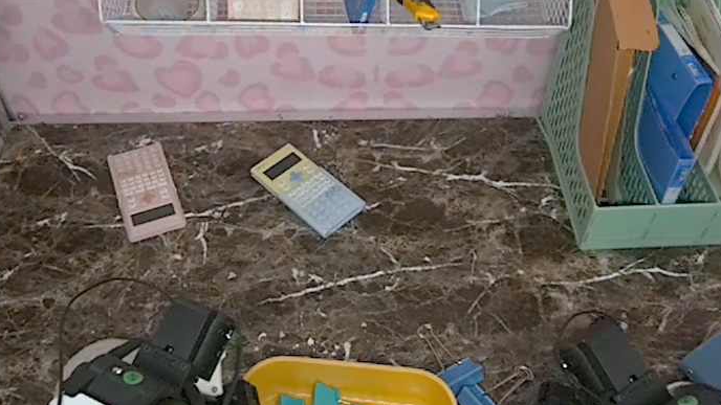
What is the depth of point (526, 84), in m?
1.23
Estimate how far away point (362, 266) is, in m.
1.05
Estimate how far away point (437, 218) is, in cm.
110.9
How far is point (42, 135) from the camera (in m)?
1.22
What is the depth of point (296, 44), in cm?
117.9
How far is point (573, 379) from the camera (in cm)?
70.0
